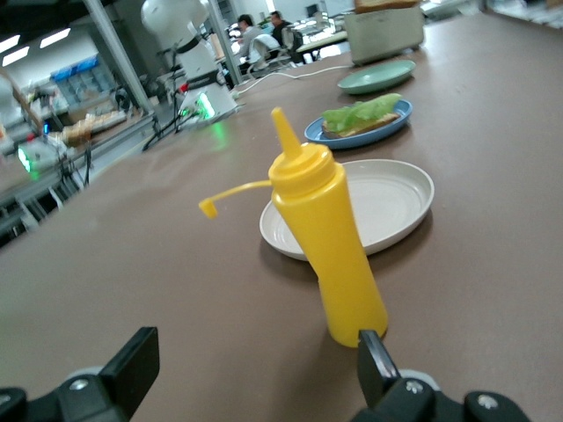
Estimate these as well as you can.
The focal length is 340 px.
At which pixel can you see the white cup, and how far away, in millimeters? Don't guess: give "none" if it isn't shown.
none

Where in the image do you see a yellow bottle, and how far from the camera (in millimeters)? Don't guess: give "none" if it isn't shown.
330,238, 196 mm

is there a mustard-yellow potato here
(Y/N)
N

